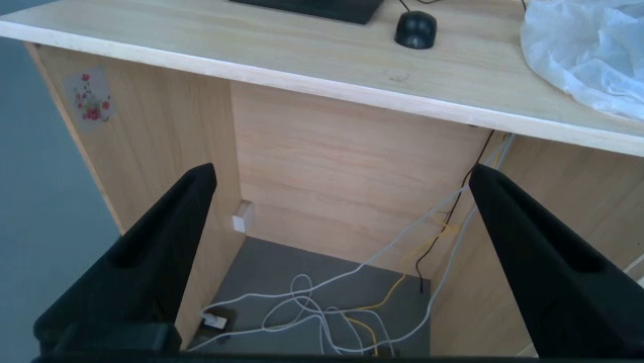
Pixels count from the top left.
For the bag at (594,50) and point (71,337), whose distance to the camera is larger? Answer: bag at (594,50)
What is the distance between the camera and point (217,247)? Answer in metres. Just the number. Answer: 1.032
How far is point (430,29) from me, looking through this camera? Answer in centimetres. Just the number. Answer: 40.8
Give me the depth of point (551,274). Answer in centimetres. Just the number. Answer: 8.4
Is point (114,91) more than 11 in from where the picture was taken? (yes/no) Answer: Yes.
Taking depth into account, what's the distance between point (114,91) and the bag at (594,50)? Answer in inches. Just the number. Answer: 25.9
